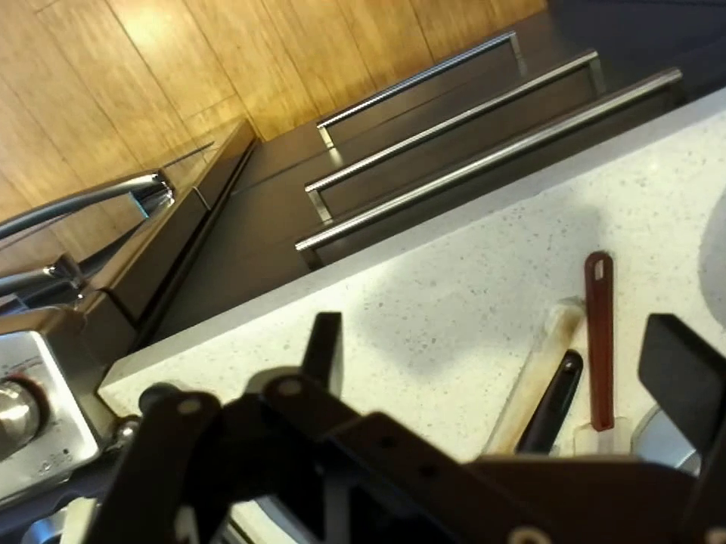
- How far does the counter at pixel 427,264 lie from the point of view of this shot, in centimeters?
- Roughly 39.7 cm.
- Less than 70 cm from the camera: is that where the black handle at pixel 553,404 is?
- Yes
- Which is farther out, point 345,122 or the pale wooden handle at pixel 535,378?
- Point 345,122 is more distant.
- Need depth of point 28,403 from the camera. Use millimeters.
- I'd say 406 mm.
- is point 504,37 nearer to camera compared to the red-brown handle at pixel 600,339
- No
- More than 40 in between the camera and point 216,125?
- Yes
